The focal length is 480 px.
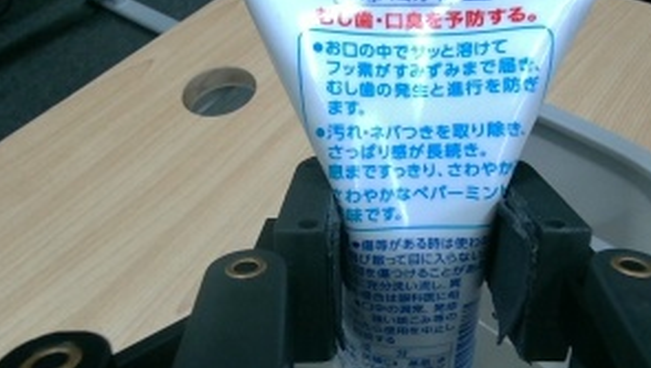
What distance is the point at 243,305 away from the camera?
6.8cm

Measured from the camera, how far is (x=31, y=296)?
0.819ft

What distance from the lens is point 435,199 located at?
8.6 cm

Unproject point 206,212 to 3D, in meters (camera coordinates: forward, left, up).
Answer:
(0.270, 0.064, -0.016)

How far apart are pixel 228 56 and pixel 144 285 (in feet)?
0.59

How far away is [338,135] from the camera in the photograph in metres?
0.09

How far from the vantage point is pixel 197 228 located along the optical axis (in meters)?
0.26

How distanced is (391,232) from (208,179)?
8.34 inches

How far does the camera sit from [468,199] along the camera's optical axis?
86 millimetres

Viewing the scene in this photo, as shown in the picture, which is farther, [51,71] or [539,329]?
[51,71]

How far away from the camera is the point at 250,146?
29.8 centimetres

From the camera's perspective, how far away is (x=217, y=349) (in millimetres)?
60

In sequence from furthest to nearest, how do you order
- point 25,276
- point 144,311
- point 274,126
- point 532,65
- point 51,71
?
1. point 51,71
2. point 274,126
3. point 25,276
4. point 144,311
5. point 532,65

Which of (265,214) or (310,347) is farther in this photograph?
(265,214)

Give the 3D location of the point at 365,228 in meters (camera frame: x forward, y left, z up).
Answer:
(0.090, -0.008, -0.008)

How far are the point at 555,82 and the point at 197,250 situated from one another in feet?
0.81

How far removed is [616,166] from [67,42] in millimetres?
1724

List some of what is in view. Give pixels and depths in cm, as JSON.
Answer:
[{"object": "white toothpaste tube", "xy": [420, 122], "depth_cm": 8.3}, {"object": "grey-white cup holder", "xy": [623, 184], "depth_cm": 12.6}]
